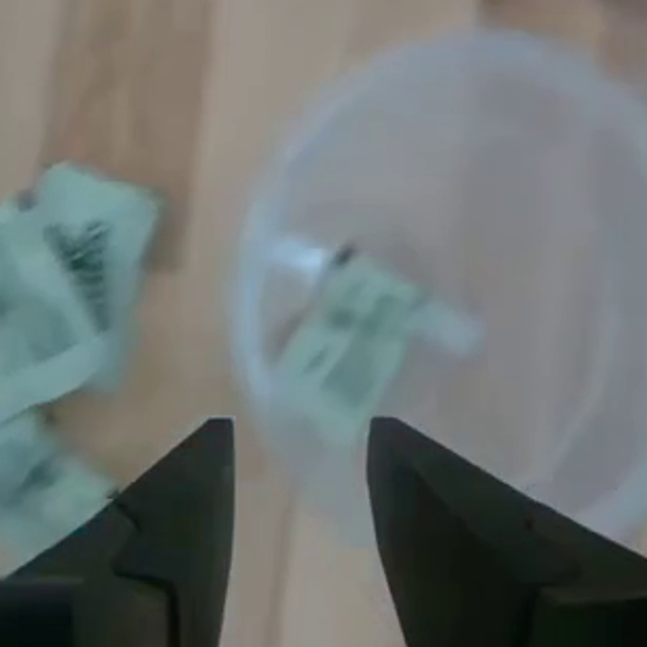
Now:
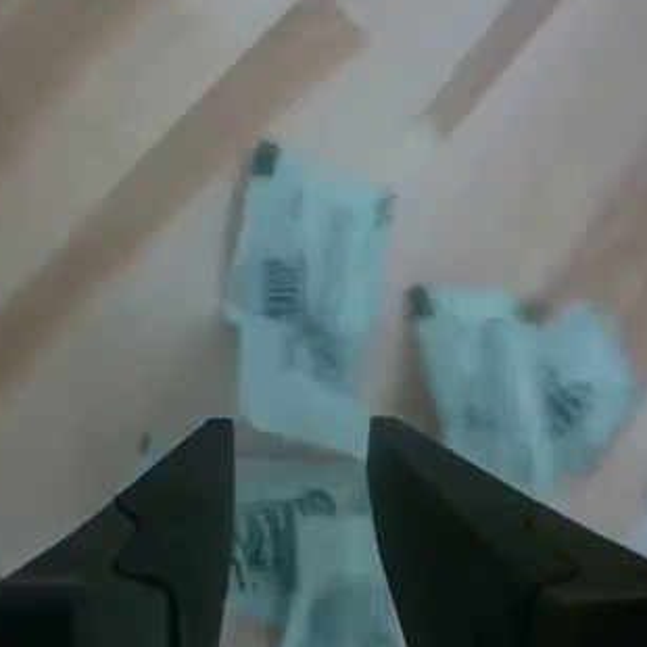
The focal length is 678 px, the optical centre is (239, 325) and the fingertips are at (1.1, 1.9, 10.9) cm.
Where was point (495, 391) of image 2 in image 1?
[11, 280]
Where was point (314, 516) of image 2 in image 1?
out of view
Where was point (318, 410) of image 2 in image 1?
out of view
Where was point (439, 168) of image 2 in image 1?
out of view
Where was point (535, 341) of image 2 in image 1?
[35, 219]
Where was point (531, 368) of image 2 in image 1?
[36, 242]
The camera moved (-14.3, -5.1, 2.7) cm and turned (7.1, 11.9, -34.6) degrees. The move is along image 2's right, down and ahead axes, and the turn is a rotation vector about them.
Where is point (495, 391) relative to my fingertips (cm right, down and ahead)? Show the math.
Same point in image 1: (11, 280)
Lens distortion: small
Without the rotation = (11, 280) rotated by (-7.1, -11.9, 34.6) degrees = (-98, 185)
Shift in x = -98 - 495 = -593 px
Pixels from centre = -98 - 239 = -337 px
Depth = (focal length × move right - pixels from centre × move ahead) / shift = (678 × (-14.3) - (-337) × 2.7) / (-593) = (-9695.4 - (-909.9)) / (-593) = -8785.5 / (-593) = 14.8 cm
Right of the camera = (x - centre x) × depth / focal length = (495 - 239) × 14.8 / 678 = 5.6 cm
Down from the camera = (y - centre y) × depth / focal length = (391 - 325) × 14.8 / 678 = 1.4 cm
From the fingertips = (right, down, depth) - fingertips = (5.6, 1.4, 14.8) - (1.1, 1.9, 10.9) = (4.5, -0.5, 3.9) cm
Is that point where the fingertips would close? no
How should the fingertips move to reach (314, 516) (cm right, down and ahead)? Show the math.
Same point in image 1: out of view, so can't triangulate
Estimated depth ≈ 13.1 cm
Right of the camera = (x - centre x) × depth / focal length = (314 - 239) × 13.1 / 678 = 1.4 cm
Down from the camera = (y - centre y) × depth / focal length = (516 - 325) × 13.1 / 678 = 3.7 cm
From the fingertips = (right, down, depth) - fingertips = (1.4, 3.7, 13.1) - (1.1, 1.9, 10.9) = (0.3, 1.8, 2.2) cm
Is that point where the fingertips would close? no
